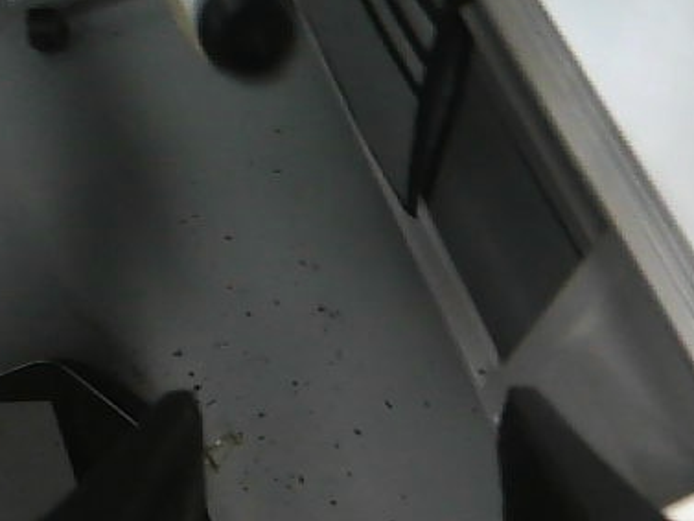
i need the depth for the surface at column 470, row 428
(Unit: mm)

1058mm

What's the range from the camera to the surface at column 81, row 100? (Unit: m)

1.223m

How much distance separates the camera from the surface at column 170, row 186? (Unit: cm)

117.7cm

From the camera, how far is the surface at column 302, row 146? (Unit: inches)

47.0in

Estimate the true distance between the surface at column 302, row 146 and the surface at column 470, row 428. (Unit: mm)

424mm

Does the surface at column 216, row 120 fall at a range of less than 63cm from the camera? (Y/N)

N

